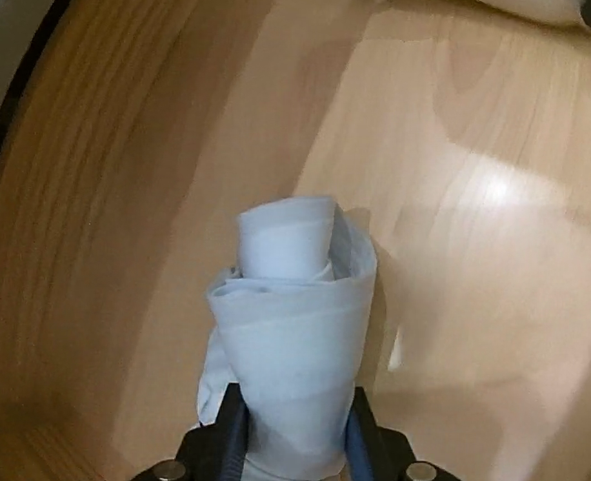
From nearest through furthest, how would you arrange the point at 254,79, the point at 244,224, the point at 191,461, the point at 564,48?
1. the point at 191,461
2. the point at 244,224
3. the point at 564,48
4. the point at 254,79

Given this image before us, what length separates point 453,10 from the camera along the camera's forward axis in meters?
0.159

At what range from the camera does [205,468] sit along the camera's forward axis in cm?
7.7

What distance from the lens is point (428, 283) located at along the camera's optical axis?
0.146 m

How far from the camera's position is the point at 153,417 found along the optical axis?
18.5 cm

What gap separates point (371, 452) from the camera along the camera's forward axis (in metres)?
0.086

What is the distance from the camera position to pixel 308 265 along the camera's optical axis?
0.341 ft

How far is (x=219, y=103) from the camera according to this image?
0.202 metres

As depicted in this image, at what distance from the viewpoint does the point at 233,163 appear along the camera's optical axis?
0.191m

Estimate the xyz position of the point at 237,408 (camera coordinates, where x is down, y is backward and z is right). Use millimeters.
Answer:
(46, -101, -16)

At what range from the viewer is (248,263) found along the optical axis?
0.108 meters

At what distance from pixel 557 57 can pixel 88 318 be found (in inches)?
11.33

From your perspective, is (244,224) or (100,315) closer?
(244,224)

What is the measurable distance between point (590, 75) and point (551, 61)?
0.062 ft

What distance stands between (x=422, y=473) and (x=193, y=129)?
0.192 m

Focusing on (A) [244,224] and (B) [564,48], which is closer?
(A) [244,224]

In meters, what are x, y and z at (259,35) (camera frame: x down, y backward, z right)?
(-0.115, -0.200, -0.020)

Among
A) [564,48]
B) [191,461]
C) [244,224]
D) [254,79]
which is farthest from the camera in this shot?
[254,79]

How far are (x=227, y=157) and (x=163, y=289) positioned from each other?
74 mm

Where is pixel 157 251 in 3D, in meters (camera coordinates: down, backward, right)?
(0.005, -0.201, -0.073)

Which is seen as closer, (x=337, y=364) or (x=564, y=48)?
(x=337, y=364)

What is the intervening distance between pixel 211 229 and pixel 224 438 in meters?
0.116

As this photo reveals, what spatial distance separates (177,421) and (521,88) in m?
0.226
